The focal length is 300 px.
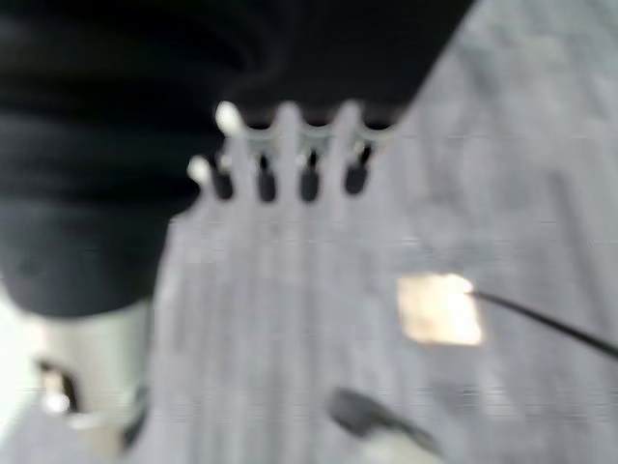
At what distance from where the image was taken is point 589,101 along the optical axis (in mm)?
649

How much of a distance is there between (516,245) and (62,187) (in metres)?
0.70

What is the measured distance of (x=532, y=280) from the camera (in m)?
0.56

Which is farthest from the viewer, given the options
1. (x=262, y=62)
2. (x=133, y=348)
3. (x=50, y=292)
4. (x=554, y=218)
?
(x=554, y=218)

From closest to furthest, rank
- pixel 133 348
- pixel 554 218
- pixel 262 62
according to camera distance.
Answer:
1. pixel 262 62
2. pixel 133 348
3. pixel 554 218

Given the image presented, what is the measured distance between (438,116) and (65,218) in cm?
80.5

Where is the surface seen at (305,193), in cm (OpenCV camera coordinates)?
(0.6, -2.9, 16.9)

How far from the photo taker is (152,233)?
0.286 feet

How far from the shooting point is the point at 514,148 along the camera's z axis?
0.65 m

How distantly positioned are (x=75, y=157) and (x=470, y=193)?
0.71 meters

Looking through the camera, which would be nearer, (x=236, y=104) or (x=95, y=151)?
(x=95, y=151)

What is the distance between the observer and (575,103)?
65.4 cm

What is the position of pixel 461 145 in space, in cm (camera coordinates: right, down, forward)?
(37.0, -22.5, 68.0)

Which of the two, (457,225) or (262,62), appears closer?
(262,62)

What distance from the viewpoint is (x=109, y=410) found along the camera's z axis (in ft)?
0.42

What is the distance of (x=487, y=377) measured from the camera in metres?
0.53

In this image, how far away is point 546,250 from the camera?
572mm

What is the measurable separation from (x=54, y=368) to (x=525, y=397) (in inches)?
25.66

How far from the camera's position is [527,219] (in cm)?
59.6

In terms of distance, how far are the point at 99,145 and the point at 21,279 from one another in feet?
0.16

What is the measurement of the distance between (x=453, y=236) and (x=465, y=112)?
12.09 inches

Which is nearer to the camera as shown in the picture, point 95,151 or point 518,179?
point 95,151

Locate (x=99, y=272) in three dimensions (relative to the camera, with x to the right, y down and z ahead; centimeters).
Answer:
(-5.5, 0.7, 8.7)
